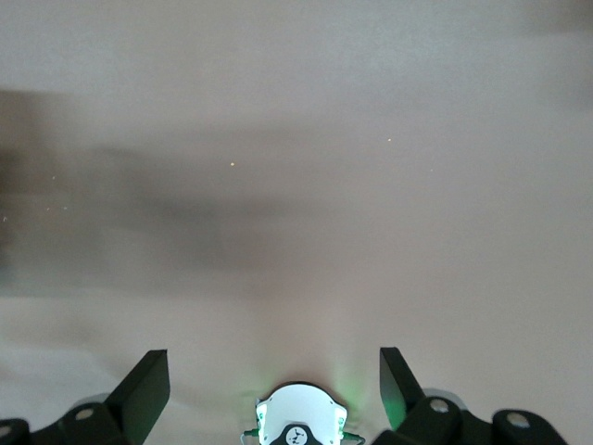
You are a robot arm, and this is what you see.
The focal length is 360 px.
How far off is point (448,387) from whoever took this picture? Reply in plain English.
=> It's 704 millimeters away.
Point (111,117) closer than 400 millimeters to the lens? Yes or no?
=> no
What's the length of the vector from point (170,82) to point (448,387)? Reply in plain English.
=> The distance is about 746 millimeters.
